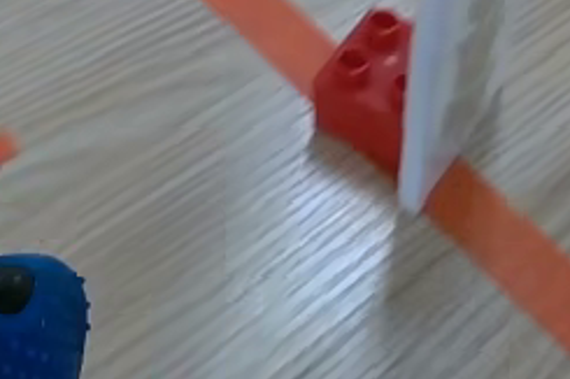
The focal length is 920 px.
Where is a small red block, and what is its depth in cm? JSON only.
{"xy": [361, 82], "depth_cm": 23.5}
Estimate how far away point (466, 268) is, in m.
0.230
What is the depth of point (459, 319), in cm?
22.3
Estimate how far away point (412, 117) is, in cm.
20.1
